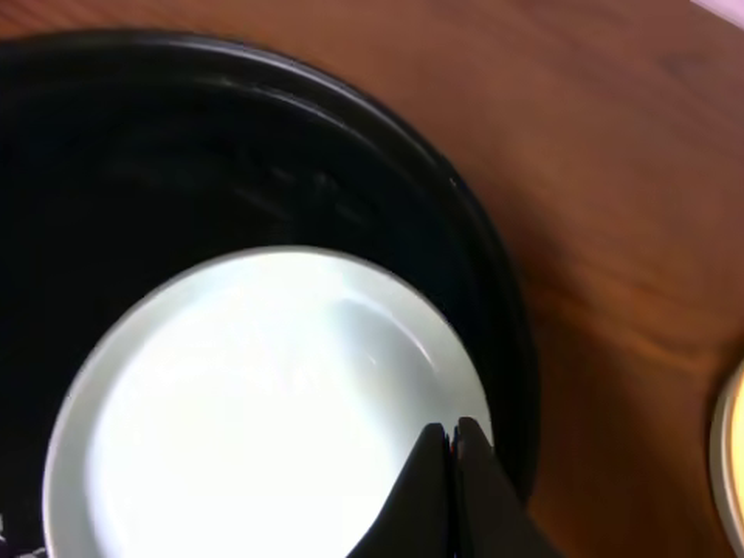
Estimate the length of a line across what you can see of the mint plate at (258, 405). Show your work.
Real size ~ 19.6 cm
Edge pixels: (64, 402), (485, 402)
Apparent size = 485 - 64 = 421 px
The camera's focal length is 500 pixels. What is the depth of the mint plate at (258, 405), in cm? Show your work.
Distance from the camera = focal length * real size / apparent size = 500 * 19.6 / 421 = 23.3 cm
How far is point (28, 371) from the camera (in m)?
0.22
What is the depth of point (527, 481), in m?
0.26
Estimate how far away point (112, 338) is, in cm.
23.3
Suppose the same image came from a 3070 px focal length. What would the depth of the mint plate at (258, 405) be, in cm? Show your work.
Distance from the camera = focal length * real size / apparent size = 3070 * 19.6 / 421 = 142.9 cm
